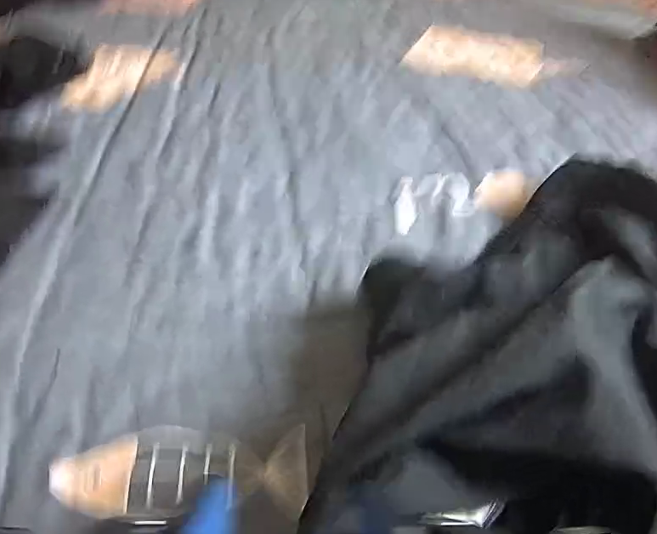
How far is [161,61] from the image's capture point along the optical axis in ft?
2.704

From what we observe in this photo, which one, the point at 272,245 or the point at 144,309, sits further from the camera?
the point at 272,245

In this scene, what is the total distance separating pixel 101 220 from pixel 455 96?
17.34 inches

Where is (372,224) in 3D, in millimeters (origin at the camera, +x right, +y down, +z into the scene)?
(35, -33, 501)

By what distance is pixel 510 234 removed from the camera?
48.3cm

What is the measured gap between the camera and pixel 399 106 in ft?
2.295

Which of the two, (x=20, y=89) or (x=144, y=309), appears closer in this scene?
(x=144, y=309)

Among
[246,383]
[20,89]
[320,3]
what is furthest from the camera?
[320,3]

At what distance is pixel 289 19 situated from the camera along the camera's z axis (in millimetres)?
995

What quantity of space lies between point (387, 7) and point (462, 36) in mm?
201

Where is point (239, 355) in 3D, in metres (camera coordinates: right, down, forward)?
(-0.054, 0.053, 0.382)

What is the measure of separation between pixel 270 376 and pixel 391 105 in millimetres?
425

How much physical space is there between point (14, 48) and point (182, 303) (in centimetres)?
53.2

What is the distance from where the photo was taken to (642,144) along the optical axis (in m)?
0.656

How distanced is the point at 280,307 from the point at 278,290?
0.056 feet

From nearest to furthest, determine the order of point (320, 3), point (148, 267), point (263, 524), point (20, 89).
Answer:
point (263, 524)
point (148, 267)
point (20, 89)
point (320, 3)

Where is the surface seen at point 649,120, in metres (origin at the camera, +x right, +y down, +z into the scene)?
(0.400, -0.191, 0.709)

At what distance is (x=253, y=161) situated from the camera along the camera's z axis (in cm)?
57.8

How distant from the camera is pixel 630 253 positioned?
0.409 meters

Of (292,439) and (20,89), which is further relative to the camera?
(20,89)

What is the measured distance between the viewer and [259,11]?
1040mm

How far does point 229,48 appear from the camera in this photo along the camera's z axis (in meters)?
0.868

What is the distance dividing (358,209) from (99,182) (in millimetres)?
232
